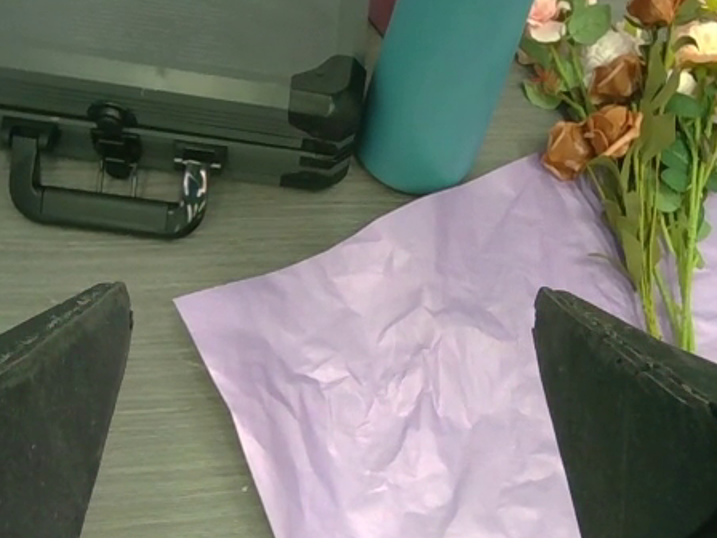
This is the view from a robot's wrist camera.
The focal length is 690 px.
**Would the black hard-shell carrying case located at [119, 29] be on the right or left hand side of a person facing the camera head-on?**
right

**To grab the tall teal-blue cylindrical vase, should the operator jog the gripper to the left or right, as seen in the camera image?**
right

